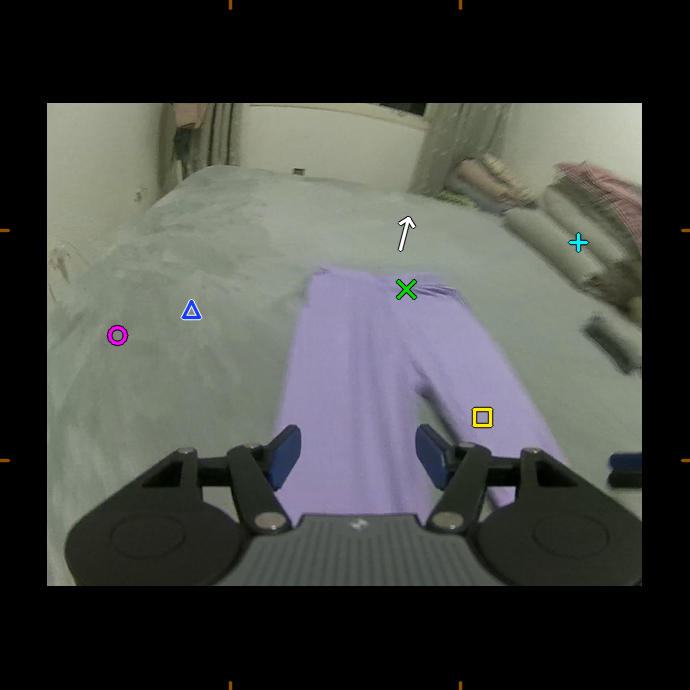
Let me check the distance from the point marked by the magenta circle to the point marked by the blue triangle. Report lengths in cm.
10.8 centimetres or so.

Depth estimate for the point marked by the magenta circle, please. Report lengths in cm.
Approximately 29.1 centimetres.

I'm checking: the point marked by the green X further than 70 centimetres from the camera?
Nope

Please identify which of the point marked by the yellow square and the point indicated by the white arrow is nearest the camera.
The point marked by the yellow square, it seems.

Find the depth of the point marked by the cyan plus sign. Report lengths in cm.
87.9 centimetres, roughly.

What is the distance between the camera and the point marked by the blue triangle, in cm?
35.6 centimetres from the camera.

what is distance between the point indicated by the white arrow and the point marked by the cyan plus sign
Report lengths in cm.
73.1 centimetres or so.

